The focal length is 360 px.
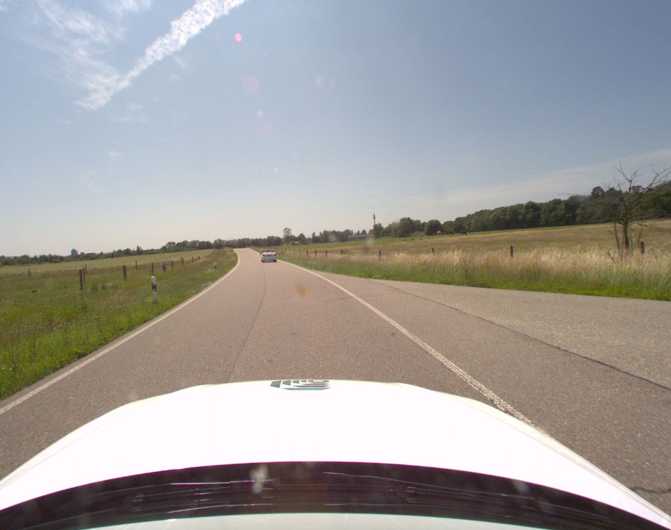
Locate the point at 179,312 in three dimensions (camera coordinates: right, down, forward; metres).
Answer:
(-4.45, 1.34, 9.83)

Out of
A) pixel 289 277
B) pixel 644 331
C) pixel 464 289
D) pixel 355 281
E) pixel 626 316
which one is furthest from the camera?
pixel 289 277

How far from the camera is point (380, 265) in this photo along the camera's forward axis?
1905 centimetres

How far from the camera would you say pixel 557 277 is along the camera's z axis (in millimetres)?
11491

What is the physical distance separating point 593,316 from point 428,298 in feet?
11.9

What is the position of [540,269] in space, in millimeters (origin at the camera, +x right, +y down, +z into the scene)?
(6358, 121, 12213)

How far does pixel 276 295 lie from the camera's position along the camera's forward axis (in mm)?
11806

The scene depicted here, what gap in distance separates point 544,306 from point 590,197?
22.9 ft

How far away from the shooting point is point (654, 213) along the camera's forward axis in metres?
11.8

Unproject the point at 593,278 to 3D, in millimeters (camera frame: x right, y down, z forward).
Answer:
(6873, 330, 10631)

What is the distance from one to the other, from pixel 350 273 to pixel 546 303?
11592 mm

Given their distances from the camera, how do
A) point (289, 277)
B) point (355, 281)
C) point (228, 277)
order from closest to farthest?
point (355, 281) → point (289, 277) → point (228, 277)

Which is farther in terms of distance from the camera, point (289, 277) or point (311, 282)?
point (289, 277)

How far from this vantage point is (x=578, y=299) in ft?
31.1

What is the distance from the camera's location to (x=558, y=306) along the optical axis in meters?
8.77

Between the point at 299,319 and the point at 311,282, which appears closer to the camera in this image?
the point at 299,319

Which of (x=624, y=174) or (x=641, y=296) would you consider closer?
(x=641, y=296)

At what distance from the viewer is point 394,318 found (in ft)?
25.0

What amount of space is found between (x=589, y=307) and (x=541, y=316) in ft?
4.81

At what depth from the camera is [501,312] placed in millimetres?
8280

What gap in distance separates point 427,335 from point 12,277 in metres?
61.9

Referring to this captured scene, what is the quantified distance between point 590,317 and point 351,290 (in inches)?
261

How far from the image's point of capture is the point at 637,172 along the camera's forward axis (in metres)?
12.4
